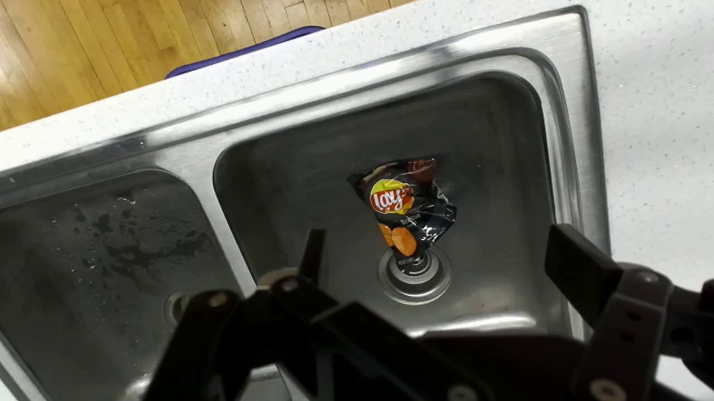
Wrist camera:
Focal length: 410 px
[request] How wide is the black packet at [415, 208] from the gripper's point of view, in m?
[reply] about 0.098 metres
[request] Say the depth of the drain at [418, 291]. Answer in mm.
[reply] about 652 millimetres
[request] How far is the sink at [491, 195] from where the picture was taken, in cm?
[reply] about 56.7 centimetres
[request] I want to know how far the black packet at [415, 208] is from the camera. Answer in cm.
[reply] about 53.9 centimetres
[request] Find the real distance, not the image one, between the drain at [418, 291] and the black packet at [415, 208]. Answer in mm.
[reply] about 177 millimetres
